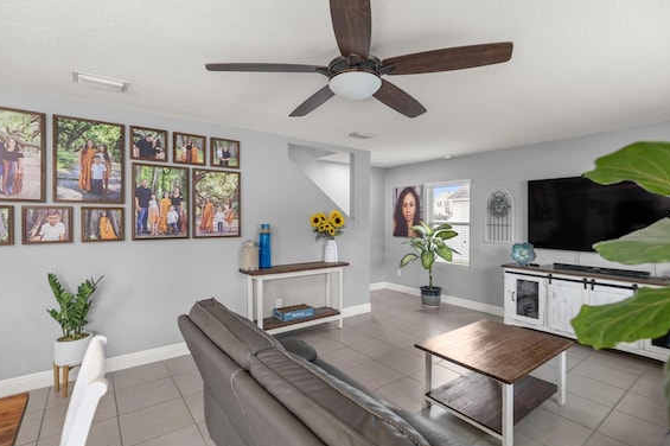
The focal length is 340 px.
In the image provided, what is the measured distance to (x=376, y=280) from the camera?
6.74 metres

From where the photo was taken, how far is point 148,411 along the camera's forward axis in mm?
2542

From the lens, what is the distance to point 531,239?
4.51m

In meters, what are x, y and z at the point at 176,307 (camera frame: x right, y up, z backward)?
(-1.60, -0.85, -3.49)

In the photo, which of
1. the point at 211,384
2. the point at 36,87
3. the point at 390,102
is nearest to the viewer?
the point at 211,384

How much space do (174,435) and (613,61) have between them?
371 centimetres

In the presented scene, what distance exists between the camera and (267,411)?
109 cm

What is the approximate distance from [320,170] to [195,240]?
8.69 feet

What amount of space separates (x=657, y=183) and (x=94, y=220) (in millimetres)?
3678

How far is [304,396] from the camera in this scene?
1.07m

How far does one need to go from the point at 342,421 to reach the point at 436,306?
4.58 metres

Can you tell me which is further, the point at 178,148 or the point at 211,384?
the point at 178,148

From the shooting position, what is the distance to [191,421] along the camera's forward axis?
7.93 ft

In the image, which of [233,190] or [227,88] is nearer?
[227,88]

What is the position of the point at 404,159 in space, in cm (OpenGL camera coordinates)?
(119, 108, -579)

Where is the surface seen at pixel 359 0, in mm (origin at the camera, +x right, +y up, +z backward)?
(98, 868, -1317)

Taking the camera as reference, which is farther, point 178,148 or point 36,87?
point 178,148

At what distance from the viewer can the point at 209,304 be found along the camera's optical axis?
197 centimetres

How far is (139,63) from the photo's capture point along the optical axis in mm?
2243

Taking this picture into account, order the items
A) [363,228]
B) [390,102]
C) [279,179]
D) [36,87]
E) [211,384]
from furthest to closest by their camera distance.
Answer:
[363,228]
[279,179]
[36,87]
[390,102]
[211,384]

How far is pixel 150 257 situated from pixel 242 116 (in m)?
1.65

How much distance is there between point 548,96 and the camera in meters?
2.80

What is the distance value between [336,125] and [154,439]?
10.1 feet
